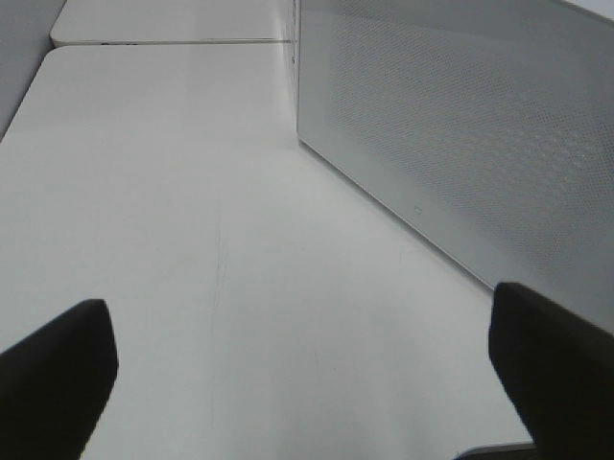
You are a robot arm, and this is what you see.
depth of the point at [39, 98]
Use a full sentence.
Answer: As far as I can tell, the point at [39, 98] is 24.3 inches from the camera.
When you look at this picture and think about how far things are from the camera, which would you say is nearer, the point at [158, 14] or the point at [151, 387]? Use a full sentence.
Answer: In this photo, of the point at [158, 14] and the point at [151, 387], the one closer to the camera is the point at [151, 387].
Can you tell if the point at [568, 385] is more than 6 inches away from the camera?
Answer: No.
